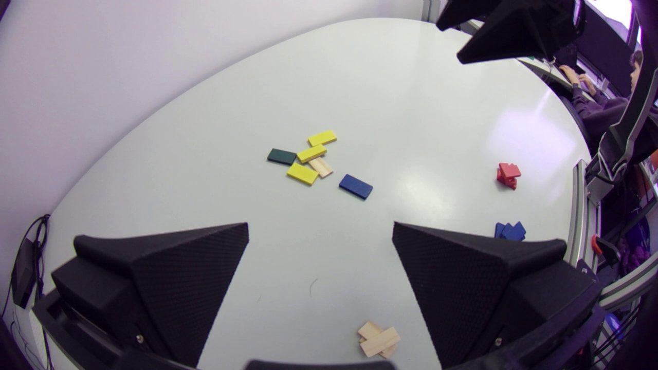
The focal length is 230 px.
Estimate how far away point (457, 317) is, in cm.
5.4
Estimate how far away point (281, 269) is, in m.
0.254
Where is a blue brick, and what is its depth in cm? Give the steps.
Pixel: (356, 186)
Edges: (342, 179), (369, 194)
Size in pixels = √((369 − 342)² + (194 − 179)²) = 31 px
True size ≈ 4.2 cm
Depth = focal length × true size / size in pixels = 230 × 4.2 / 31 = 31.2 cm
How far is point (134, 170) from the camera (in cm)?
36.7
